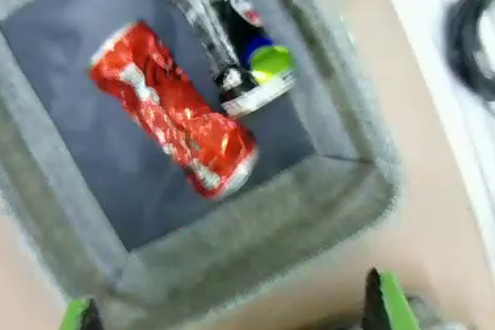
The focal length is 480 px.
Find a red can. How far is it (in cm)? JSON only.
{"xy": [171, 108], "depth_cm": 29.9}
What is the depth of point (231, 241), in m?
0.347
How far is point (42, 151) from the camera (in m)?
0.333
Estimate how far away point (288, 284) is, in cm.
36.7
